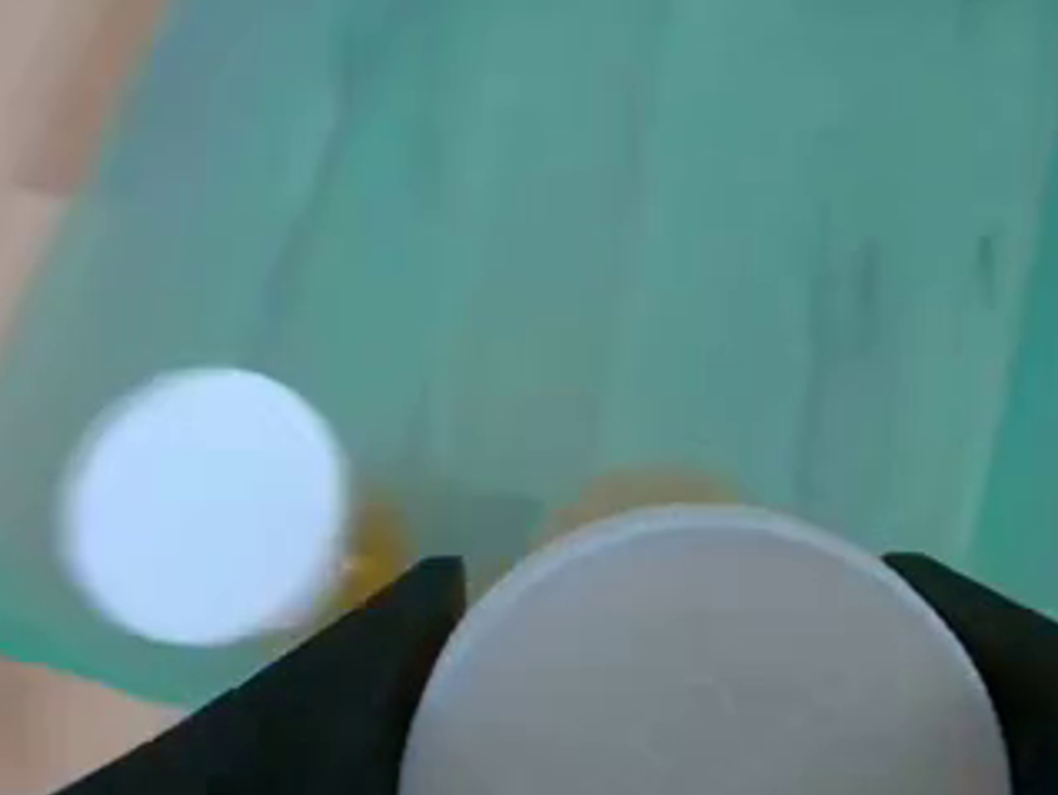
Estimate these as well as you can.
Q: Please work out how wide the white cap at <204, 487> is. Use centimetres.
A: 4.7 centimetres
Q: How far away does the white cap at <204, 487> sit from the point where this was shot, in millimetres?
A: 170 millimetres
